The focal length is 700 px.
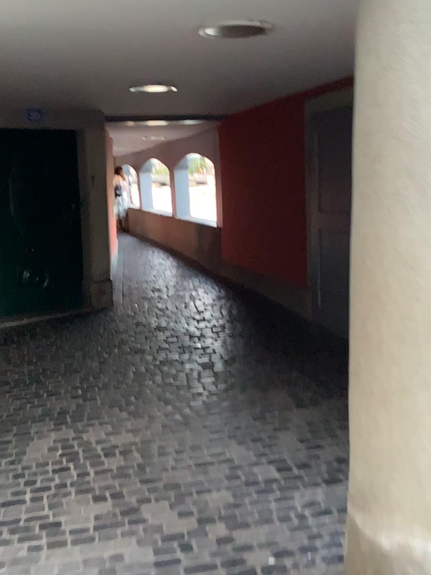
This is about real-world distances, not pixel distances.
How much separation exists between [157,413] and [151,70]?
2.28 m

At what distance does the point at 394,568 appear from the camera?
2.04m

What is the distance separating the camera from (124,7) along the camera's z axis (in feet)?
9.58

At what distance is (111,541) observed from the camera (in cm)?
281

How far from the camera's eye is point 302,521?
2927mm

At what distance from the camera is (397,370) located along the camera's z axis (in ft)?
6.44

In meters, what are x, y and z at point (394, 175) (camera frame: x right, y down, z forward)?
(0.49, -0.30, 1.89)

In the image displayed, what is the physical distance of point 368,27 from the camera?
72.6 inches

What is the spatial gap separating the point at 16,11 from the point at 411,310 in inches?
81.9

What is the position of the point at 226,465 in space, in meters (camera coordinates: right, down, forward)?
(0.06, 0.87, 3.46)

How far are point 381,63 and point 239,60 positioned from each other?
2.82 m

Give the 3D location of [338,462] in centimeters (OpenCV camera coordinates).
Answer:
(61, 86, 348)

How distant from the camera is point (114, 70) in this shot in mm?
4615

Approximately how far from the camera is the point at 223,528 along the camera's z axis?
289 cm

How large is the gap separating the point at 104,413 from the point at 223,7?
2.43 meters

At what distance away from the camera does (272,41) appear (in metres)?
3.89
